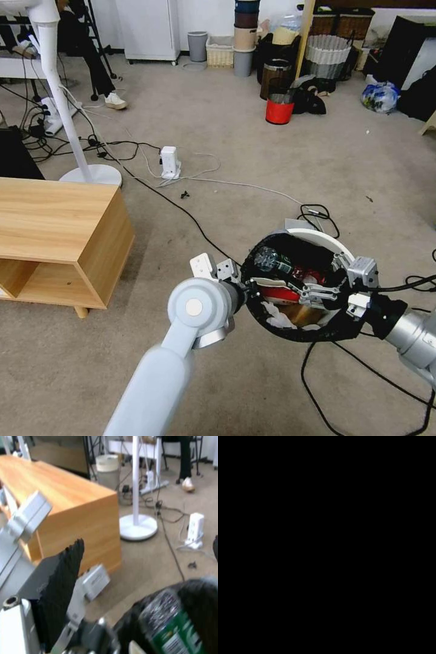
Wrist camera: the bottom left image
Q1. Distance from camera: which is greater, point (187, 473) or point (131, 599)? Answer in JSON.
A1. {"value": "point (187, 473)"}

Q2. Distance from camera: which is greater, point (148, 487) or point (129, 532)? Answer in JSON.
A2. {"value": "point (148, 487)"}

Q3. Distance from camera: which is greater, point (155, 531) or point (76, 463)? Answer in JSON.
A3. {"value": "point (155, 531)"}

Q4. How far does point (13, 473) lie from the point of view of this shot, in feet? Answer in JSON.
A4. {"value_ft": 3.6}

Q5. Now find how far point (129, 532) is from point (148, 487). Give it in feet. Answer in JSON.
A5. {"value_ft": 2.9}

